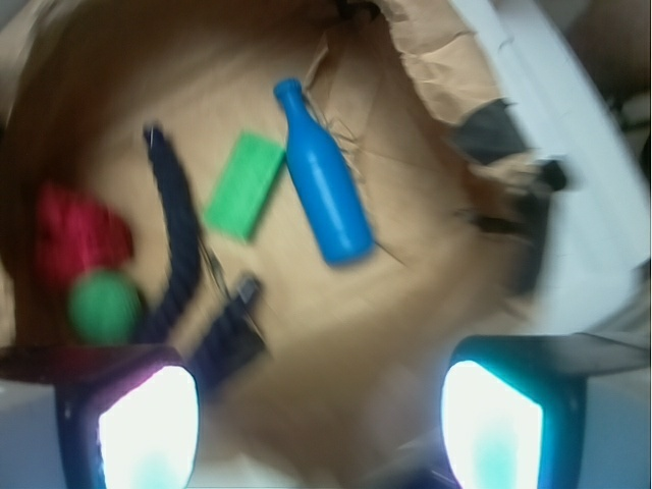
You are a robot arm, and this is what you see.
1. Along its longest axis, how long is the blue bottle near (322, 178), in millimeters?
around 113mm
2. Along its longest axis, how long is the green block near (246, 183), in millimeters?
around 61mm
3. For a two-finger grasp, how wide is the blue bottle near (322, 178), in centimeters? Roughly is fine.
Maybe 3cm.
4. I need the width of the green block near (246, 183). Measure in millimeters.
About 30mm, judging by the image.
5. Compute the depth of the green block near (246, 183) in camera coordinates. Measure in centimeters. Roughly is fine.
The depth is 20cm.
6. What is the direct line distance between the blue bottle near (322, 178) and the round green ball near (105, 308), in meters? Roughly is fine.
I get 0.14m.
